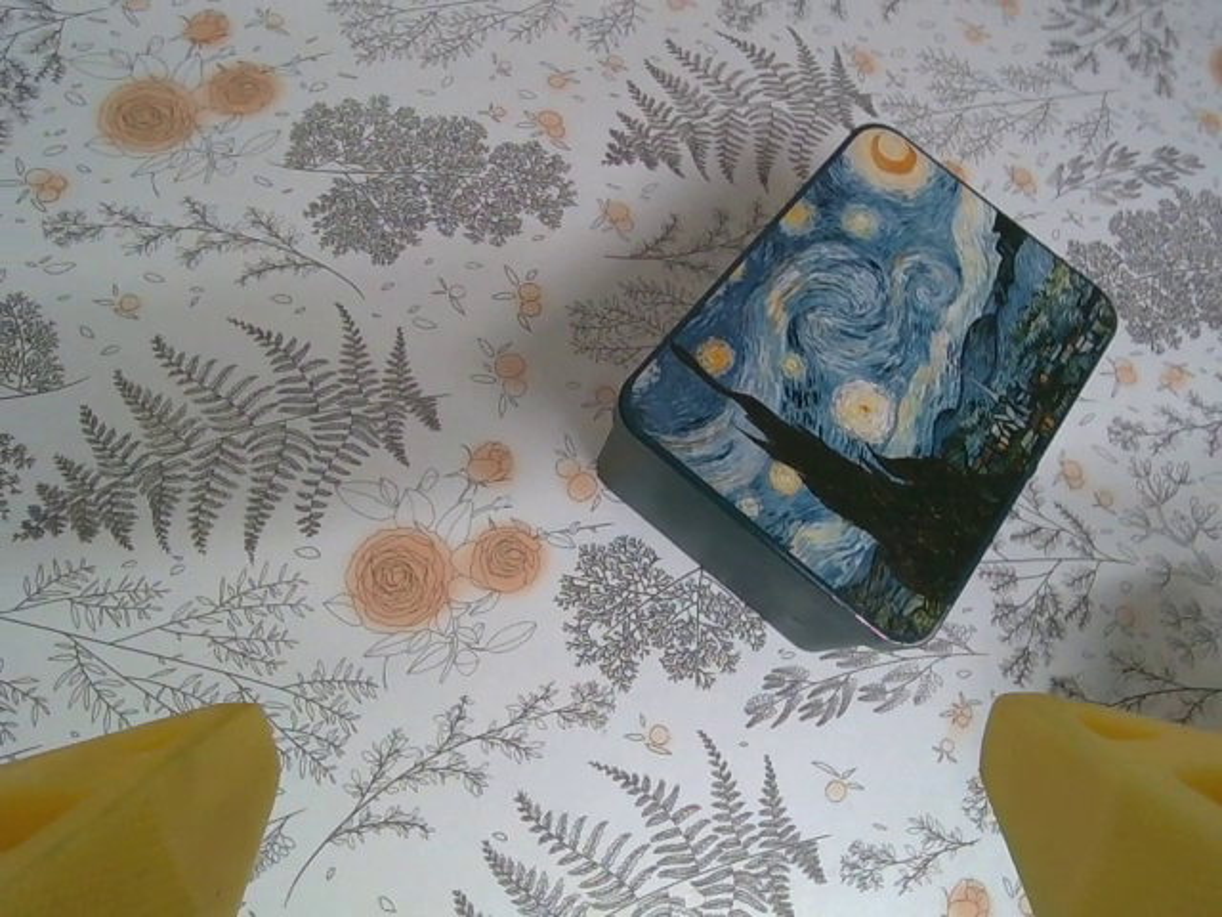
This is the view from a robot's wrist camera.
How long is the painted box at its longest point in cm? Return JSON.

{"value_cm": 18.1}

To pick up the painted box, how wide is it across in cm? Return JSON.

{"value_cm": 12.7}

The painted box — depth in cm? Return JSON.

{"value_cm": 25.0}

